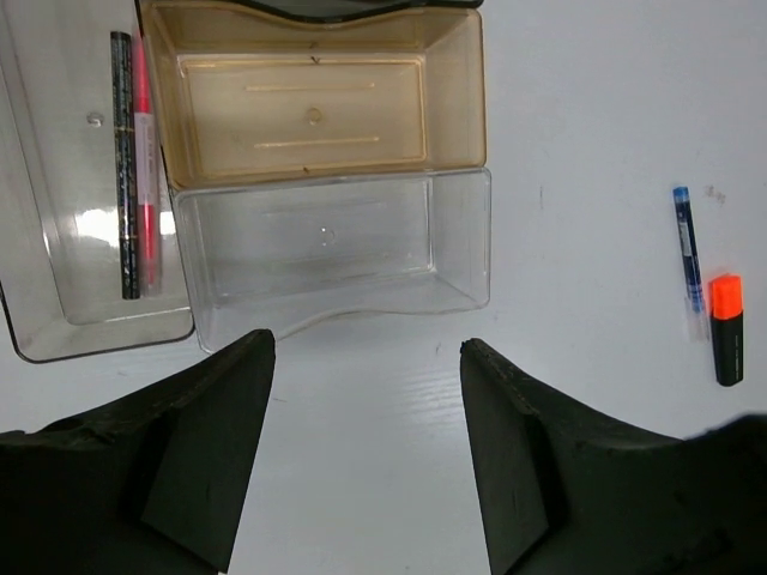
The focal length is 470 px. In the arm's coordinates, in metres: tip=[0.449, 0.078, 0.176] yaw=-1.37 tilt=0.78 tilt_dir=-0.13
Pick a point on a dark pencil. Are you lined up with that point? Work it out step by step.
Dark pencil: at (121, 41)
Spot straight below the gripper: (297, 280)
Error right in the picture ≈ -0.091 m
Error up in the picture ≈ 0.132 m
Picture right, in the arm's axes = (cos(yaw), sin(yaw)) = (cos(-1.37), sin(-1.37)) = (0.199, -0.980)
Picture up, in the arm's axes = (-sin(yaw), cos(yaw)) = (0.980, 0.199)
Move = error right * picture right + error up * picture up = -0.091 * (0.199, -0.980) + 0.132 * (0.980, 0.199) = (0.111, 0.115) m
Target = tip + move = (0.449, 0.078) + (0.111, 0.115) = (0.560, 0.193) m
Distance to move = sqrt(0.111^2 + 0.115^2) = 0.160 m
Lined up (within 0.02 m)? 0.160 >= 0.02, so no
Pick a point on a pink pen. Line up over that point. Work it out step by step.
Pink pen: at (148, 155)
Spot straight below the gripper: (297, 280)
Error right in the picture ≈ -0.081 m
Error up in the picture ≈ 0.074 m
Picture right, in the arm's axes = (cos(yaw), sin(yaw)) = (cos(-1.37), sin(-1.37)) = (0.199, -0.980)
Picture up, in the arm's axes = (-sin(yaw), cos(yaw)) = (0.980, 0.199)
Move = error right * picture right + error up * picture up = -0.081 * (0.199, -0.980) + 0.074 * (0.980, 0.199) = (0.056, 0.094) m
Target = tip + move = (0.449, 0.078) + (0.056, 0.094) = (0.505, 0.172) m
Distance to move = sqrt(0.056^2 + 0.094^2) = 0.109 m
Lined up before the move (within 0.02 m)? 0.109 >= 0.02, so no
